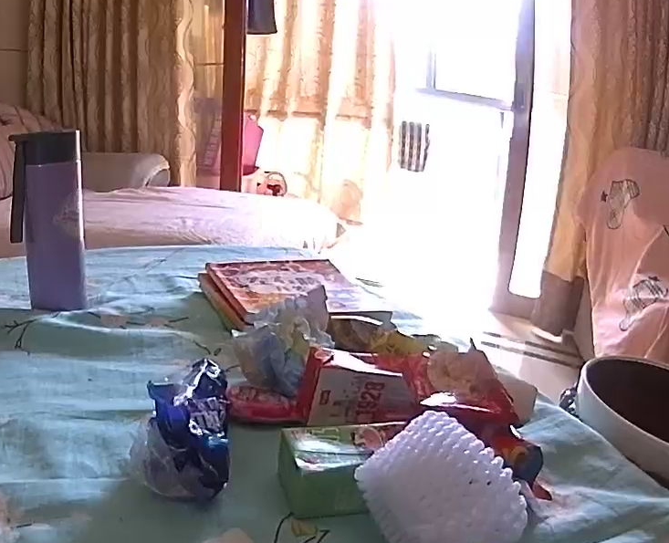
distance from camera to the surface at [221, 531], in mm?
About 268 mm
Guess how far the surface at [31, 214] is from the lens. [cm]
About 49.7 cm
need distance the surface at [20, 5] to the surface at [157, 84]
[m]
About 1.060 m
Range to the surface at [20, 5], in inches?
About 101.9 in
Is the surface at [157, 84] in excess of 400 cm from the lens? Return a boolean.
False
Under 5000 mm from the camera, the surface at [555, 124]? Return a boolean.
True
